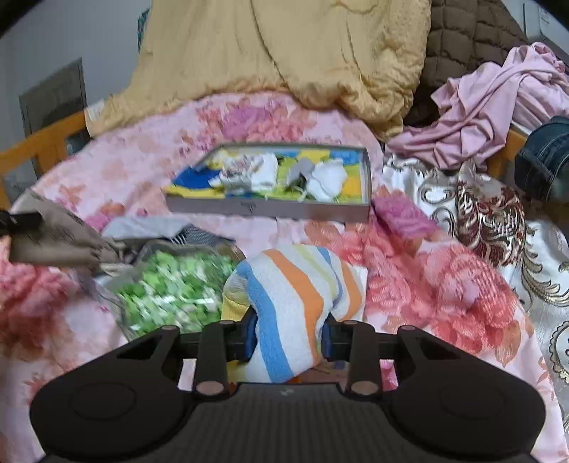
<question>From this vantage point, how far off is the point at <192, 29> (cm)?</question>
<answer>74.5 centimetres</answer>
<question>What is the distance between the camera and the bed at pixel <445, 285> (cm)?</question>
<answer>24.3 centimetres</answer>
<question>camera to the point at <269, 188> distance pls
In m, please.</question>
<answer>0.477 metres</answer>
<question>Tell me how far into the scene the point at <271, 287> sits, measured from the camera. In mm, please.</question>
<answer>117 millimetres</answer>
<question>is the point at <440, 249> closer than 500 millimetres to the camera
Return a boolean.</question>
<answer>True</answer>
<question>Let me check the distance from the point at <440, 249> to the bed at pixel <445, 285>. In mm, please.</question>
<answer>49 millimetres</answer>
